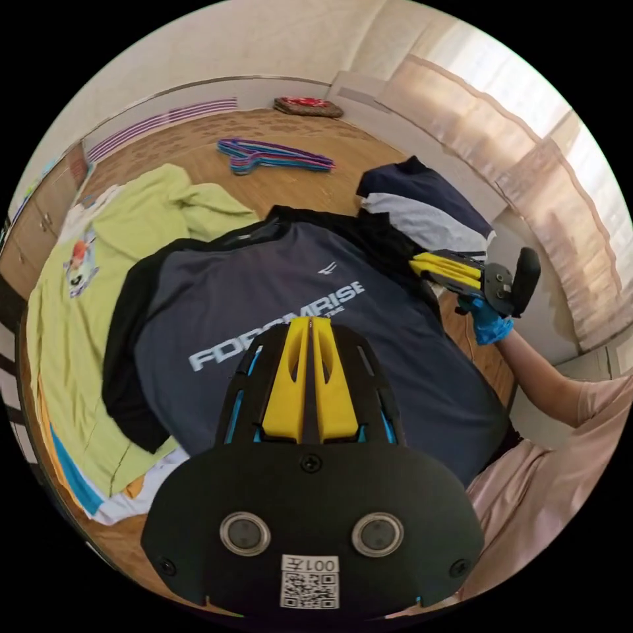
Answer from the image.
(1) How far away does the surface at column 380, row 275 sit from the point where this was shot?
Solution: 346 millimeters
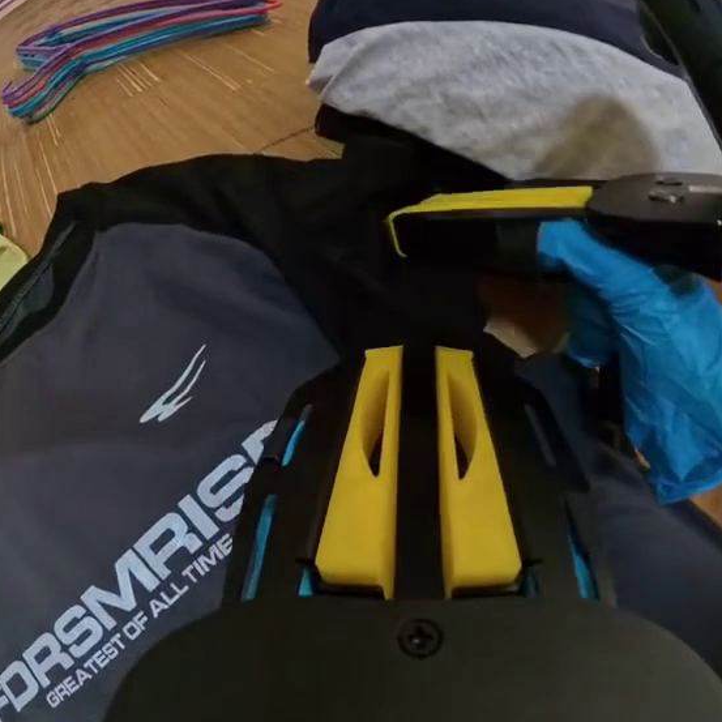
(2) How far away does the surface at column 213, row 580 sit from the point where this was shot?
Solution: 149 millimeters
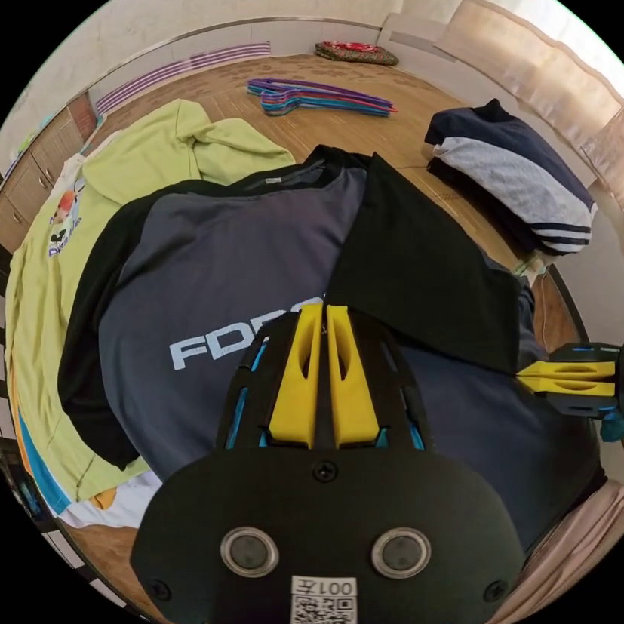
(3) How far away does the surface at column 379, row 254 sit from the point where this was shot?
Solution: 207 millimeters
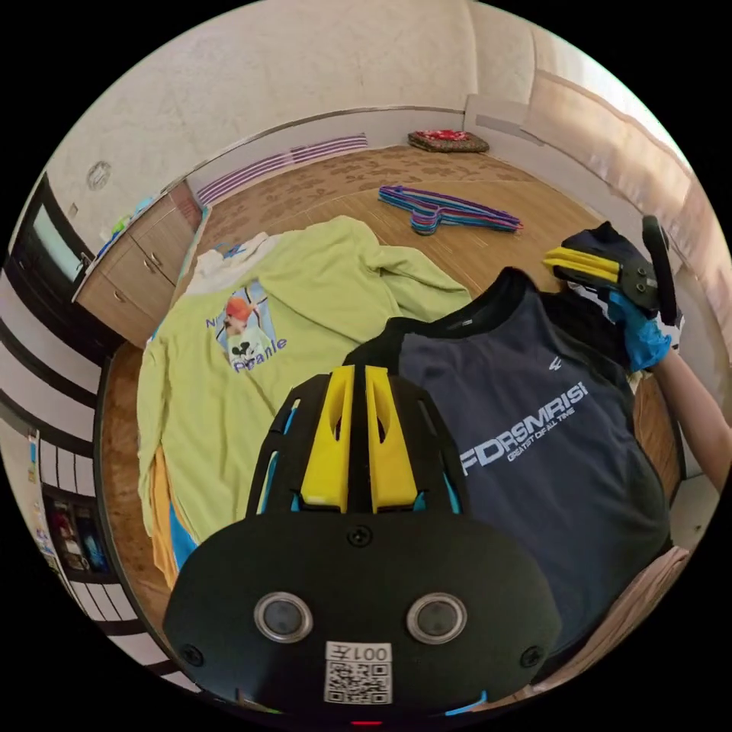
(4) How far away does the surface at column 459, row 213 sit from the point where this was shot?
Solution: 463 millimeters
